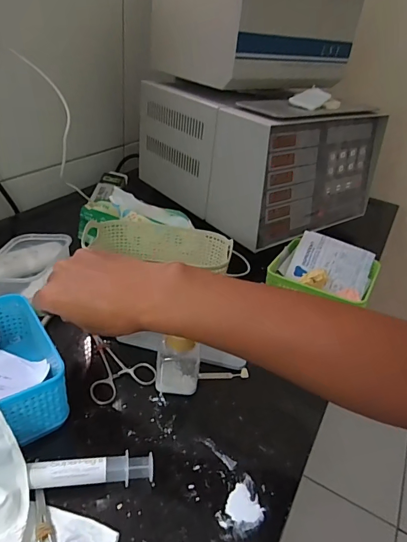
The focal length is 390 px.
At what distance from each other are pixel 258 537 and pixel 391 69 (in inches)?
50.28

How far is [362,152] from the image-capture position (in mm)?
744

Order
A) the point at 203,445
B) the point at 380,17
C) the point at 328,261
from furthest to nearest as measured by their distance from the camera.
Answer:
the point at 380,17 > the point at 328,261 > the point at 203,445

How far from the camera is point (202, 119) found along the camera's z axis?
643 mm

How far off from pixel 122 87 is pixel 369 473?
3.714ft

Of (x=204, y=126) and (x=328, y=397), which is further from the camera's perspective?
(x=204, y=126)

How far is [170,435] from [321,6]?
68.5cm

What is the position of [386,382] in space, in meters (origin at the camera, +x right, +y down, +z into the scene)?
(0.117, 0.072, 0.252)

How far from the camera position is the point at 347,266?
1.890ft

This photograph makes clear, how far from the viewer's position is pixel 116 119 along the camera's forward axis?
35.21 inches

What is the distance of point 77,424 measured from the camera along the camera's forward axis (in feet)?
1.149

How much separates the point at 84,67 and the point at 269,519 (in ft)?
2.632

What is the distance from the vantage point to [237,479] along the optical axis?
325 millimetres

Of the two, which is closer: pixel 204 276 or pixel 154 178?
pixel 204 276

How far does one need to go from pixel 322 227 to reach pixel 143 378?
47.6 cm

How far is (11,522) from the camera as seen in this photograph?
0.879ft

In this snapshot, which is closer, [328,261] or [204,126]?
[328,261]

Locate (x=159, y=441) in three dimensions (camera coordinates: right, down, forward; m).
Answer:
(-0.039, 0.150, 0.344)

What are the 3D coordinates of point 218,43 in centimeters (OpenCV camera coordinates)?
(2.2, -34.7, 59.2)

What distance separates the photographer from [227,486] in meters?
0.318

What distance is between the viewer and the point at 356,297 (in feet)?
1.745

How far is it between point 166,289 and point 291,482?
0.194 m

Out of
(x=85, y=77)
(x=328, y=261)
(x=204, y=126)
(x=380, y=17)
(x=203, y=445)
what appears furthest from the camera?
(x=380, y=17)
